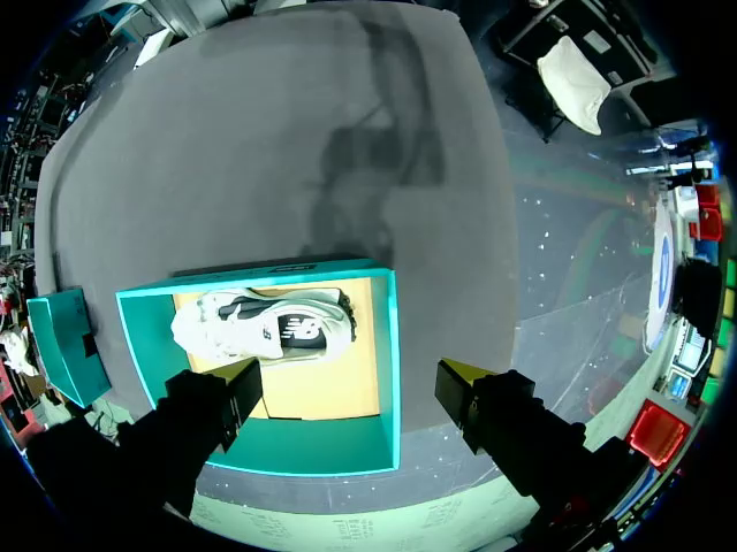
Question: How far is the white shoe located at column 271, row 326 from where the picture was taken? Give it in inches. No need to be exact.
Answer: 11 in, roughly.

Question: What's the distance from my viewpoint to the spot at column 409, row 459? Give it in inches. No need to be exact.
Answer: The spot at column 409, row 459 sits about 49 in away.

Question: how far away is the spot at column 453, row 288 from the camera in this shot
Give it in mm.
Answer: That's 387 mm.

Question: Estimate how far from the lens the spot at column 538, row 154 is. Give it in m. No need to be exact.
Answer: 1.10 m from the camera.

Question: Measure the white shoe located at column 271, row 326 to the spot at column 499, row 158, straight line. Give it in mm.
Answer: 472 mm or so.

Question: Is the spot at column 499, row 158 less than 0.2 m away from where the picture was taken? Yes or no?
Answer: no

